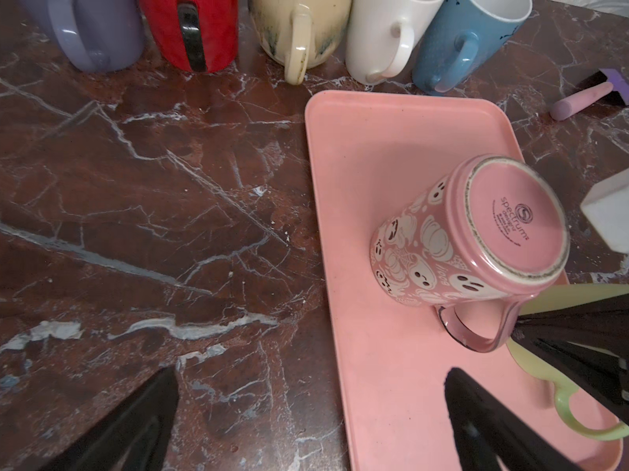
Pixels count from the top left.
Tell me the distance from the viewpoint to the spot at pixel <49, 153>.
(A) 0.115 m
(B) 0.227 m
(B) 0.227 m
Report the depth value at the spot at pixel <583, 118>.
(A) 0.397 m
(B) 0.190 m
(A) 0.397 m
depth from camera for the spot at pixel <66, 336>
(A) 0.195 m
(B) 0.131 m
(A) 0.195 m
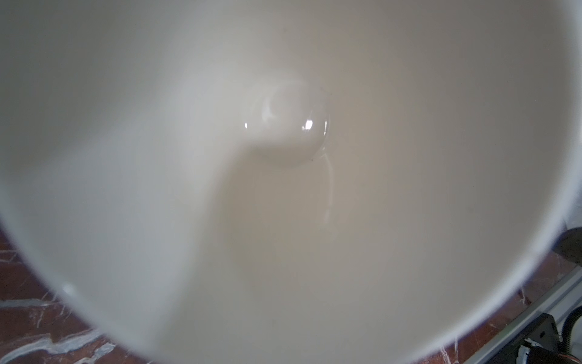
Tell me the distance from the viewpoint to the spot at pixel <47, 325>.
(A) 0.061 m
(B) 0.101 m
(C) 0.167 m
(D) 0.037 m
(C) 0.167 m
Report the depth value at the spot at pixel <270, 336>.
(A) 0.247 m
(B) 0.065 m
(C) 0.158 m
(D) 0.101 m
(B) 0.065 m
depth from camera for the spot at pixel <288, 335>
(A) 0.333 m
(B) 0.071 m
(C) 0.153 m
(B) 0.071 m
